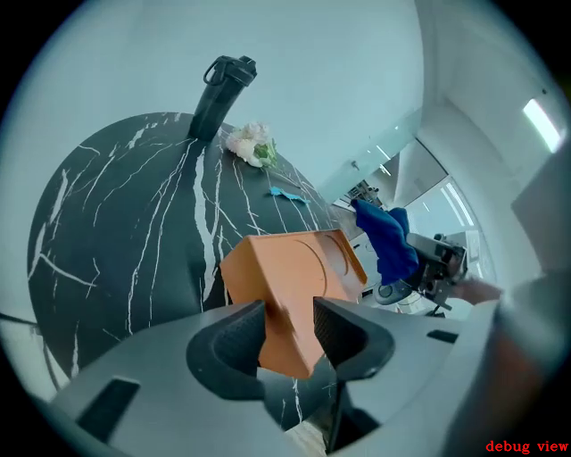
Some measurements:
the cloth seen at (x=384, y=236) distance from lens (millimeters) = 185
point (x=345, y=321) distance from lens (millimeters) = 61
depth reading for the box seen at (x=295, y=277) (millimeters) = 139
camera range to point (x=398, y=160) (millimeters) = 2258
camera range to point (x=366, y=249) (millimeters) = 1800
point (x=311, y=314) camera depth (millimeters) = 132
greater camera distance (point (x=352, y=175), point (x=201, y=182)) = point (x=352, y=175)
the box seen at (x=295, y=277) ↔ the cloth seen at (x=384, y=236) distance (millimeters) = 158
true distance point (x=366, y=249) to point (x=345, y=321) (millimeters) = 2079
